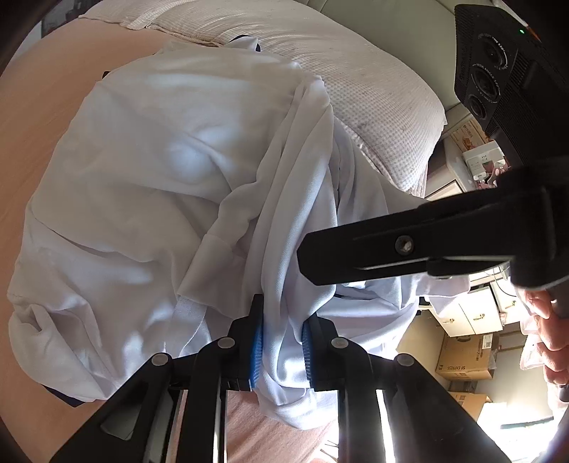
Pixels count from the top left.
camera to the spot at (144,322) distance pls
It's 106 mm away.
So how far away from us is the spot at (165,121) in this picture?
Its depth is about 124 mm.
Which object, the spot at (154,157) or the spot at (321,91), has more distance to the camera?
The spot at (321,91), by depth.
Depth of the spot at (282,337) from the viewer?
Approximately 98 mm.
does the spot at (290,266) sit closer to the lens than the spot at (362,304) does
yes
